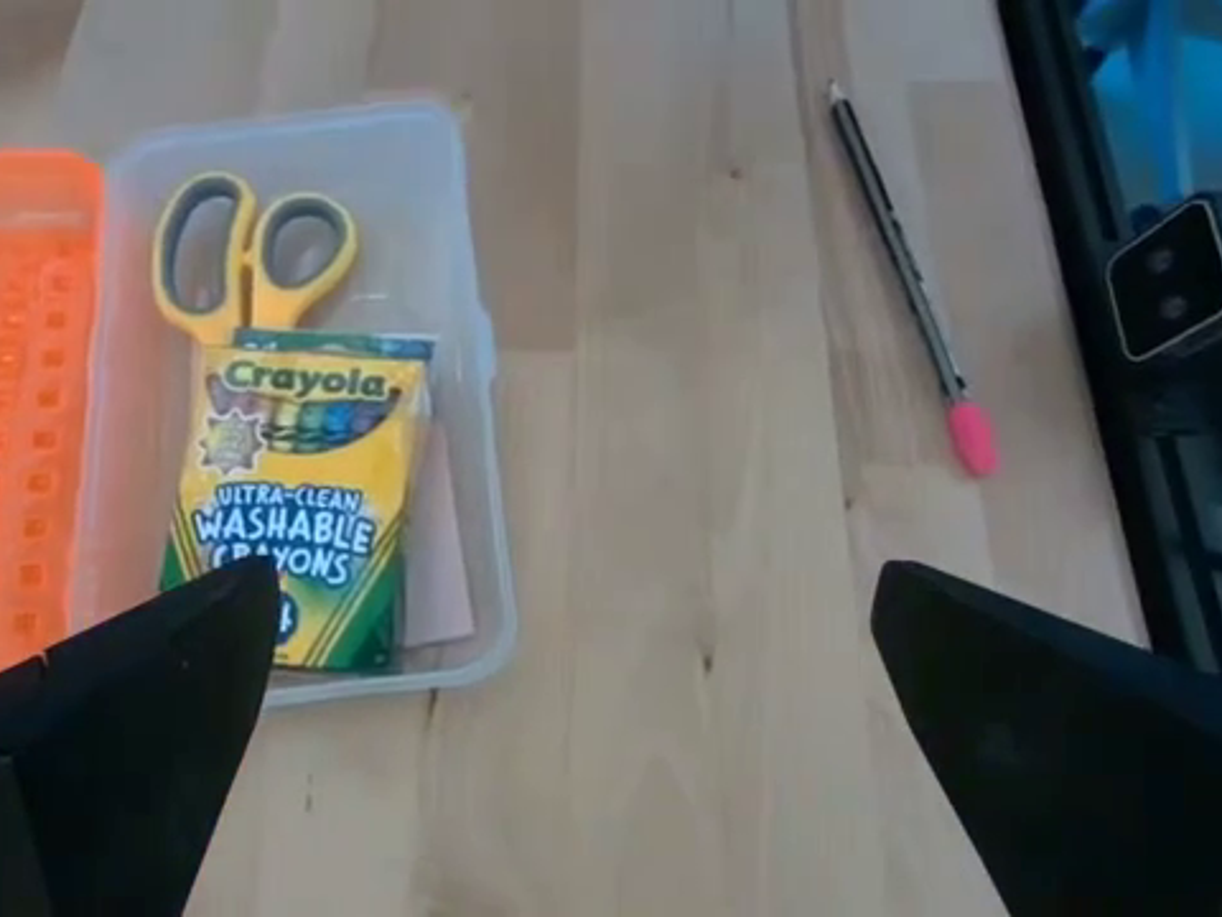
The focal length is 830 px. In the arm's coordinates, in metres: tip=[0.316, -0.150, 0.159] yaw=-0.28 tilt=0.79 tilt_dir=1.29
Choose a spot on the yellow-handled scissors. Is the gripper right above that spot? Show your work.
Yellow-handled scissors: at (250, 248)
Going straight down, the gripper lands at: (530, 755)
Error right in the image ≈ -0.105 m
Error up in the image ≈ 0.182 m
Image right, in the arm's axes = (cos(yaw), sin(yaw)) = (cos(-0.28), sin(-0.28)) = (0.961, -0.276)
Image up, in the arm's axes = (-sin(yaw), cos(yaw)) = (0.276, 0.961)
Move = error right * image right + error up * image up = -0.105 * (0.961, -0.276) + 0.182 * (0.276, 0.961) = (-0.051, 0.204) m
Goal = tip + move = (0.316, -0.150) + (-0.051, 0.204) = (0.265, 0.054) m
Distance to move = sqrt((-0.051)^2 + 0.204^2) = 0.210 m
Lined up (within 0.02 m)? 0.210 >= 0.02, so no
